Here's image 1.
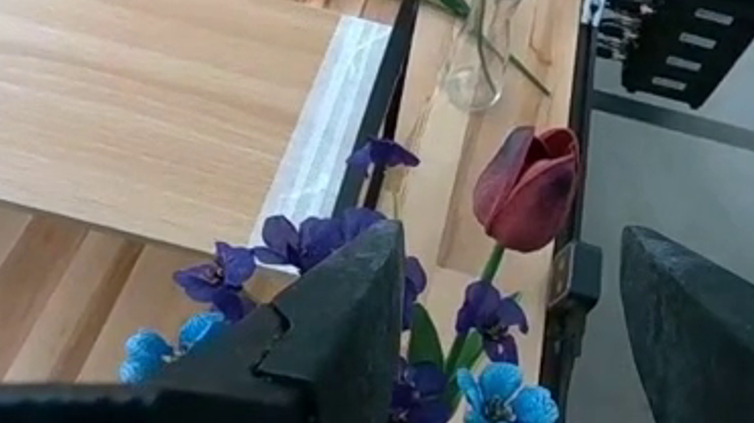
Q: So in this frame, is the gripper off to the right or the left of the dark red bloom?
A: left
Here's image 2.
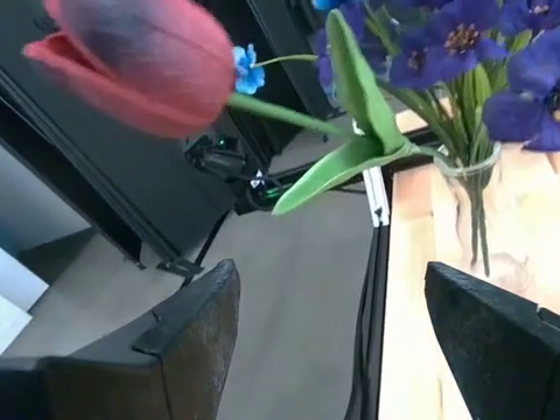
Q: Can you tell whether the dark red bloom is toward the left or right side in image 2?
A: left
